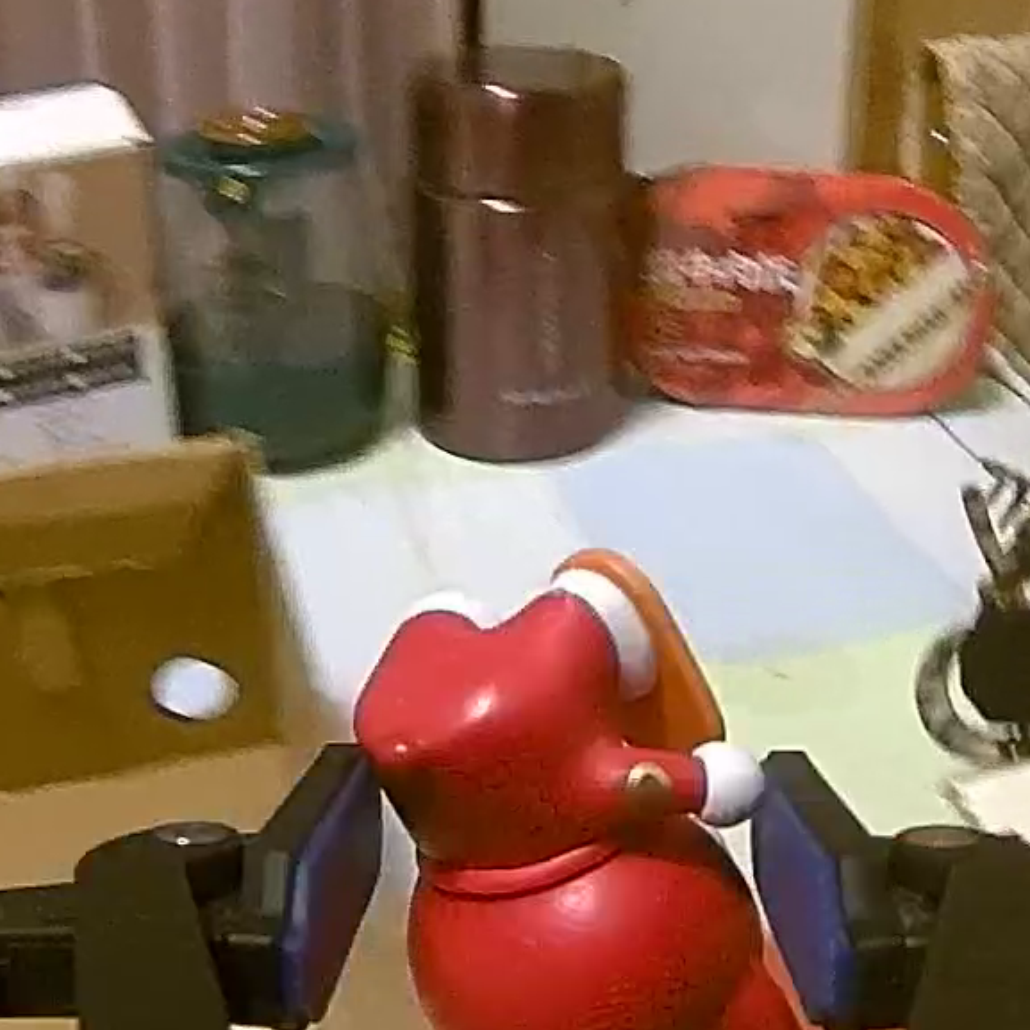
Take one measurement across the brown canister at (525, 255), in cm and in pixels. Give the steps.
Physical size: about 10.7 cm
Edges: (413, 255), (627, 255)
Size in pixels = 627 - 413 = 214 px
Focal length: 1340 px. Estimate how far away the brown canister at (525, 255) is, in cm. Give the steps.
Depth = focal length * physical size / size in pixels = 1340 * 10.7 / 214 = 67.0 cm
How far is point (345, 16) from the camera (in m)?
1.52
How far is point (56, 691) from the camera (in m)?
0.44
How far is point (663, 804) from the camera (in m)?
0.14
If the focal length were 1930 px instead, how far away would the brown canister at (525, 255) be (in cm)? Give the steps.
Depth = focal length * physical size / size in pixels = 1930 * 10.7 / 214 = 96.5 cm
